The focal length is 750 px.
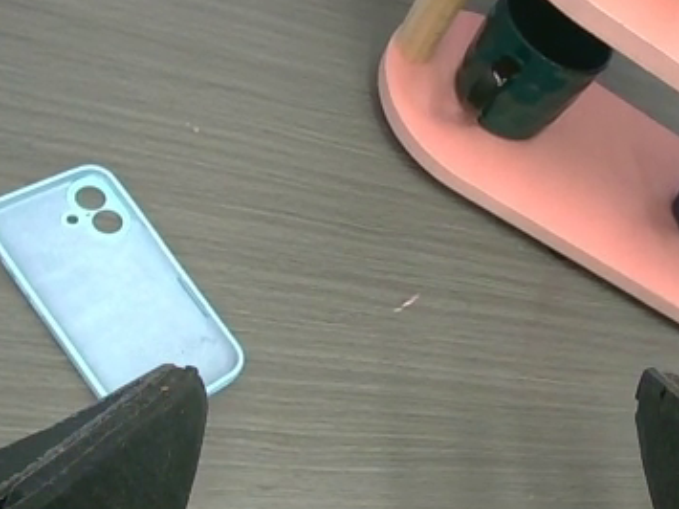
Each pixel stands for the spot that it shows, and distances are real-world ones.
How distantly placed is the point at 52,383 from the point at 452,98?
0.330m

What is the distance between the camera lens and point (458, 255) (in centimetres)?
52.1

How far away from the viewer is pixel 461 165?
1.725 ft

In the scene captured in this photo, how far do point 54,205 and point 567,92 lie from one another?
12.84 inches

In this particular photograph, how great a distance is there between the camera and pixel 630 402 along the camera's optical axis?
510mm

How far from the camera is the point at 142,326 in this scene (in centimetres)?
42.2

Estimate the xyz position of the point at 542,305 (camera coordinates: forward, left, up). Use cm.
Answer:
(52.6, -14.6, -3.6)

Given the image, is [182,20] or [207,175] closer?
[207,175]

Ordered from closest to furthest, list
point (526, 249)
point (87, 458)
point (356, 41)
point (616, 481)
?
point (87, 458) < point (616, 481) < point (526, 249) < point (356, 41)

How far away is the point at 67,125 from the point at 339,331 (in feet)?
0.663

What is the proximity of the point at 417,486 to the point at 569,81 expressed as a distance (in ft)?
0.909

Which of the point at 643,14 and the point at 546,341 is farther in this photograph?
the point at 546,341

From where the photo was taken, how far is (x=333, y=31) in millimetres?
586

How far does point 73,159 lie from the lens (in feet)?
1.514

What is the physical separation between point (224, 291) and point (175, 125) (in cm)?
11.8

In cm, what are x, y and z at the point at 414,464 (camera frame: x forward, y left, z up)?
(43.6, -4.4, -12.4)

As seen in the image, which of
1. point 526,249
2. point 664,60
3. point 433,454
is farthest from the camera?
point 526,249

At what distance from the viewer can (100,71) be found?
19.59 inches

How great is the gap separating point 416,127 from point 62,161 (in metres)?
0.226

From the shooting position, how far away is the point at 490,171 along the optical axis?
0.532 m

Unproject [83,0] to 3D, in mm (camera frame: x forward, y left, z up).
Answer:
(520, 164, 164)

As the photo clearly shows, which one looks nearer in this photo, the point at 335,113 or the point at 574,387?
the point at 574,387

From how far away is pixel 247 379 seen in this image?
1.408 feet
